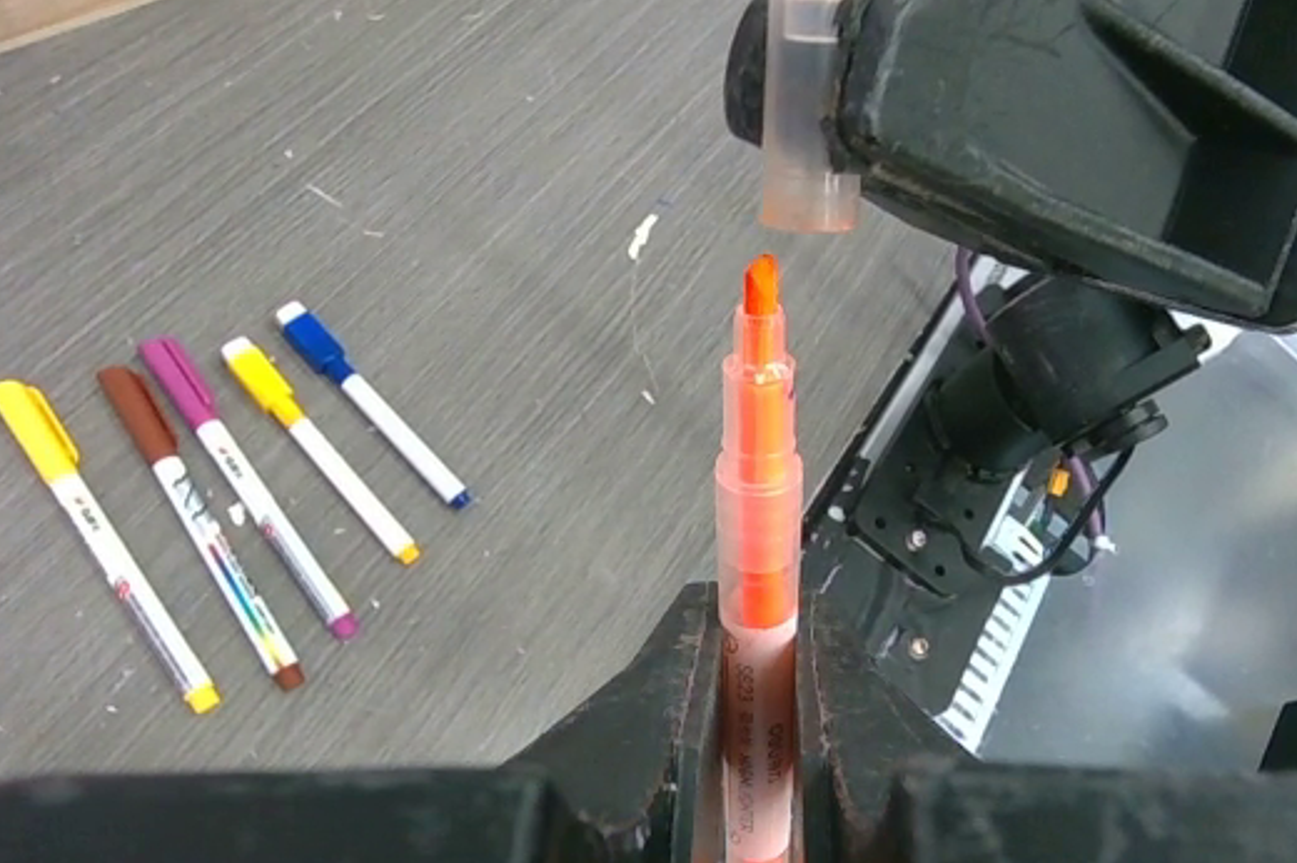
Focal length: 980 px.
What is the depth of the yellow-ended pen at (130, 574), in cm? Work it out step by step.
Real size ≈ 14.0 cm
Endpoints: (7, 383), (216, 706)
Apparent size = √((216 − 7)² + (706 − 383)²) = 385 px
Depth = focal length × real size / apparent size = 980 × 14.0 / 385 = 35.6 cm
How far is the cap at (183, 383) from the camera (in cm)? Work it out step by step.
Real size ≈ 3.7 cm
Endpoints: (154, 340), (207, 419)
Apparent size = √((207 − 154)² + (419 − 340)²) = 95 px
Depth = focal length × real size / apparent size = 980 × 3.7 / 95 = 38.2 cm
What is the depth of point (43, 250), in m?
0.381
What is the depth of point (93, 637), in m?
0.346
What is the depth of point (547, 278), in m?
0.472
